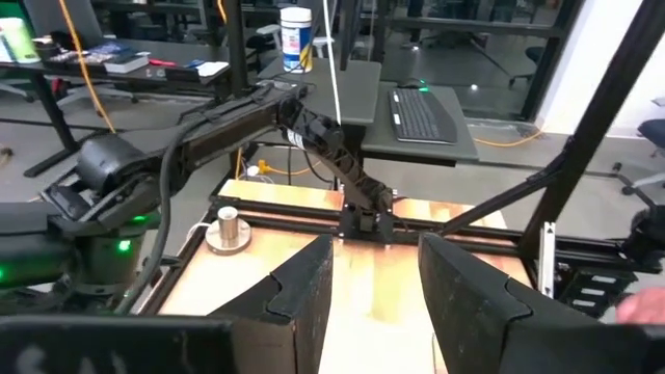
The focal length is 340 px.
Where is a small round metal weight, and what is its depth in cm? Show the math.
Position in the image: (230, 230)
Edge pixels: (217, 253), (239, 218)
Apparent size = sqrt((239 - 217)^2 + (253 - 218)^2) = 41 px
Physical size: about 8.9 cm
Distance = focal length * physical size / apparent size = 340 * 8.9 / 41 = 73.8 cm
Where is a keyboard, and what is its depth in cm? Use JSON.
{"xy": [423, 124], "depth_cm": 112.9}
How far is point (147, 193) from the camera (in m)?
0.301
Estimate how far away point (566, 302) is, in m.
0.799
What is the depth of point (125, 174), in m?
0.296
